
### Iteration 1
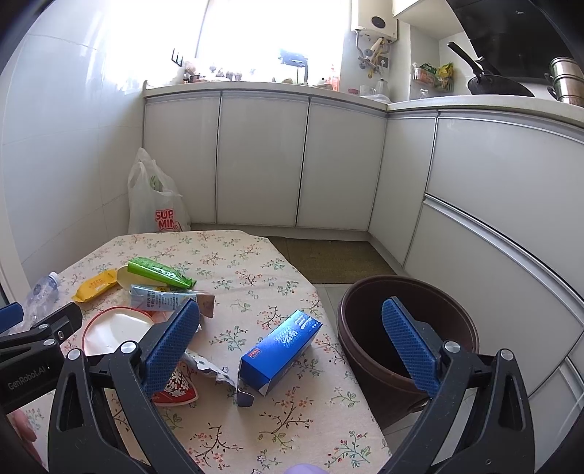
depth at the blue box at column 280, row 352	21.4 centimetres
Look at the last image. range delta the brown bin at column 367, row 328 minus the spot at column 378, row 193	-64.1 centimetres

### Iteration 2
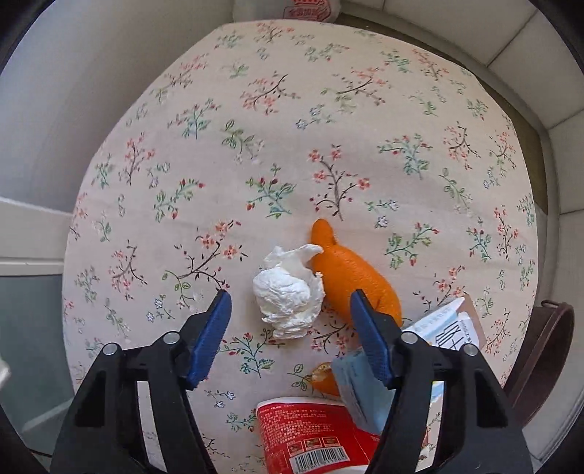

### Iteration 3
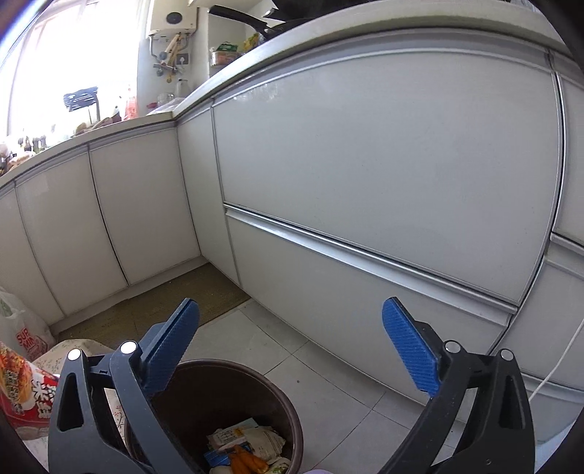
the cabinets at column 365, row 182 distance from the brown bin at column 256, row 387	34.6 centimetres
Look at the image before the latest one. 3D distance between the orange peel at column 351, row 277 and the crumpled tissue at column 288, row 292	4.3 centimetres
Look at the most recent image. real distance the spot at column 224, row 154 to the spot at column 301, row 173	29.1 centimetres
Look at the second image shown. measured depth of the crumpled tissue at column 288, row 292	14.0 centimetres
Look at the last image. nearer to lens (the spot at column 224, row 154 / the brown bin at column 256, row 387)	The brown bin at column 256, row 387
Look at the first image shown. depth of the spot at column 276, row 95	86.4 centimetres
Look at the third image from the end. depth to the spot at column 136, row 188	75.6 centimetres
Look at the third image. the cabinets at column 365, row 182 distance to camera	30.2 centimetres
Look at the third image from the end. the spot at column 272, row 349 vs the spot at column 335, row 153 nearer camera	The spot at column 272, row 349
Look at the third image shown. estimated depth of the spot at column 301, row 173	38.7 centimetres
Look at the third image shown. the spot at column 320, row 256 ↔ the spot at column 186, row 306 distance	34.4 centimetres
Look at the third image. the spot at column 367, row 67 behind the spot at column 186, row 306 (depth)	12.7 centimetres
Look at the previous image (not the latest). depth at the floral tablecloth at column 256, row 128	17.7 centimetres
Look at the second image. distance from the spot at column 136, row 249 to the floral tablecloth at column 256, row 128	15.6 centimetres
